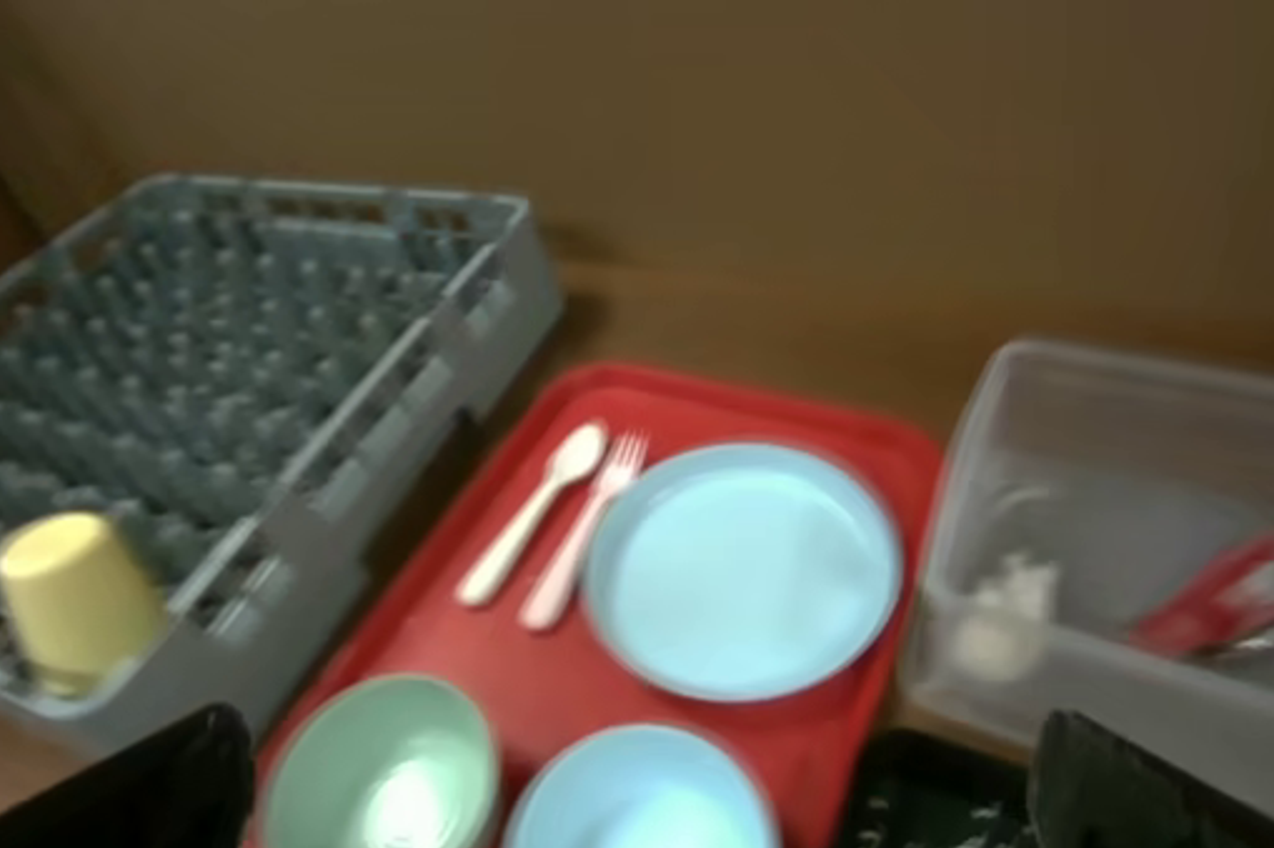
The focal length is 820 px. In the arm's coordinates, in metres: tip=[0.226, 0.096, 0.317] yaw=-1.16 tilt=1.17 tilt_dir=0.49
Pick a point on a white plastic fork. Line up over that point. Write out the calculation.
White plastic fork: at (551, 591)
Where the gripper would land: below the picture
Error right in the picture ~ -0.115 m
Error up in the picture ~ 0.234 m
Picture right, in the arm's axes = (cos(yaw), sin(yaw)) = (cos(-1.16), sin(-1.16)) = (0.399, -0.917)
Picture up, in the arm's axes = (-sin(yaw), cos(yaw)) = (0.917, 0.399)
Move = error right * picture right + error up * picture up = -0.115 * (0.399, -0.917) + 0.234 * (0.917, 0.399) = (0.169, 0.199) m
New position = tip + move = (0.226, 0.096) + (0.169, 0.199) = (0.395, 0.295) m
Length of the move = sqrt(0.169**2 + 0.199**2) = 0.261 m
Lined up already (within 0.02 m)? 0.261 >= 0.02, so no
